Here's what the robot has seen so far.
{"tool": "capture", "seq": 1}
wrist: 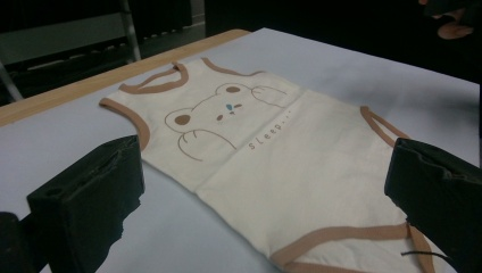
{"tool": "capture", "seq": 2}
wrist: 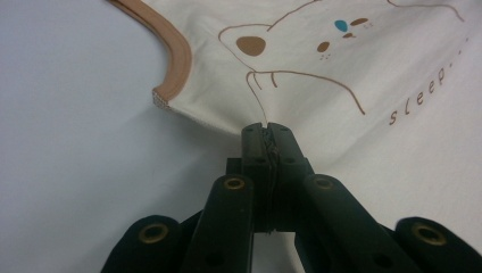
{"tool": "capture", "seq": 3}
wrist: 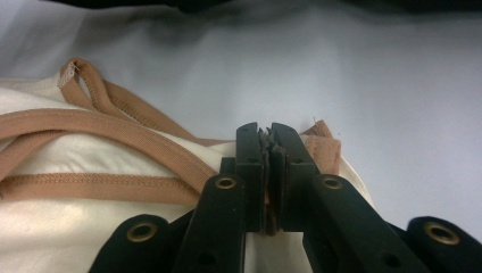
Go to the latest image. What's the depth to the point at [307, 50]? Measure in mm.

The camera is 147 millimetres from the point at [307, 50].

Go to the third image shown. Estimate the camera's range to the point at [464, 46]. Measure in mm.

Around 142 millimetres.

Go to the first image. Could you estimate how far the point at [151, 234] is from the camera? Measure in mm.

Estimated at 212 millimetres.

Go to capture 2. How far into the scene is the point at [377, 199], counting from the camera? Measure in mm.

It's roughly 136 millimetres from the lens.

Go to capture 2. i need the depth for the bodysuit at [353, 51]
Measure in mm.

Maybe 180 millimetres.

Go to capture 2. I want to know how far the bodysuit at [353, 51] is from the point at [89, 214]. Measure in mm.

roughly 197 millimetres

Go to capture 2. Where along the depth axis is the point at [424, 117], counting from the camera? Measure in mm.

165 millimetres or so.

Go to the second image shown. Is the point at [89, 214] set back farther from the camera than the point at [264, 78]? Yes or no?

no

